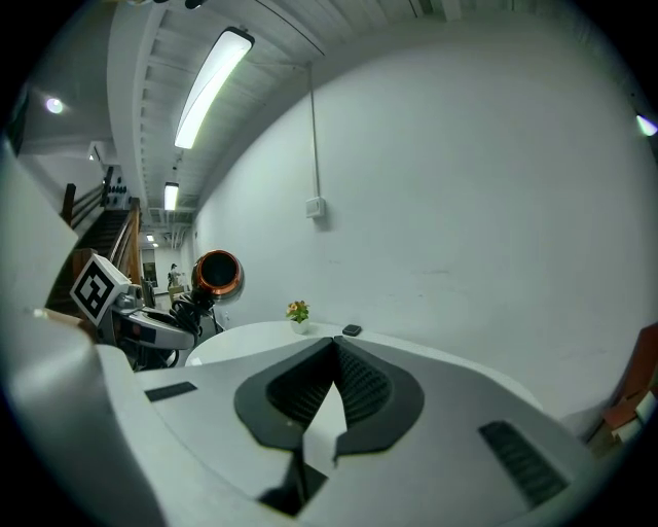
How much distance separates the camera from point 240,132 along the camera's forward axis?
4.257ft

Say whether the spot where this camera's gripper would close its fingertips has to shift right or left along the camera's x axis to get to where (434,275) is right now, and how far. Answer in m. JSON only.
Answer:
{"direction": "right", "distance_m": 0.362}

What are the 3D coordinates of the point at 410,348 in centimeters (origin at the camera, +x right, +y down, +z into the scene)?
(28.6, 30.6, 47.9)

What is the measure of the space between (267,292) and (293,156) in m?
0.918

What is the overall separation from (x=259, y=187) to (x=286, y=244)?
0.551 meters

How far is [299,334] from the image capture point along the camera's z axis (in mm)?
676

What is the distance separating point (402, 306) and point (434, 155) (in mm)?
562

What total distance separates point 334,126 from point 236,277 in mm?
853

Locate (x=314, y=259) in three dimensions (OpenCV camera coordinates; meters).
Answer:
(-0.084, -0.015, 0.781)

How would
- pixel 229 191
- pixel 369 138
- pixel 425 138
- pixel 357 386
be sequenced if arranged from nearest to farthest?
pixel 357 386
pixel 425 138
pixel 369 138
pixel 229 191

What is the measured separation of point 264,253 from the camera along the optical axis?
104.8cm

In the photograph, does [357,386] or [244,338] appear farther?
[244,338]

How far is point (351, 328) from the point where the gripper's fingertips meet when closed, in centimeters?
60.4

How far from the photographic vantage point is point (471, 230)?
39.1 cm

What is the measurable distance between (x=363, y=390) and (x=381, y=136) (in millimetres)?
766

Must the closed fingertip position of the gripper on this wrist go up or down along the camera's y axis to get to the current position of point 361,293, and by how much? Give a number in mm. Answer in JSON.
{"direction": "down", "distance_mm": 79}

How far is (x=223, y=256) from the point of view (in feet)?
0.610

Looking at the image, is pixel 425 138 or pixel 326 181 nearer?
pixel 425 138

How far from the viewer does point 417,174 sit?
0.469 m

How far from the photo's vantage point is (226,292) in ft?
0.604

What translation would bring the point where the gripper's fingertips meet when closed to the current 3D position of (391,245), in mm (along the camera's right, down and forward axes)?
(233, -118, 449)

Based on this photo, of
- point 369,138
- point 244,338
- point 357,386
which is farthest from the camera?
point 244,338

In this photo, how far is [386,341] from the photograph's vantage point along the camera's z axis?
550mm

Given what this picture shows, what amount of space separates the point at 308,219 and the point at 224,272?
63.9 cm

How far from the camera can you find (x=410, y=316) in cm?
52.9

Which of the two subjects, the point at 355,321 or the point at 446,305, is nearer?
the point at 446,305

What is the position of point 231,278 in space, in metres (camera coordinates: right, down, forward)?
(-0.132, 0.021, 0.187)
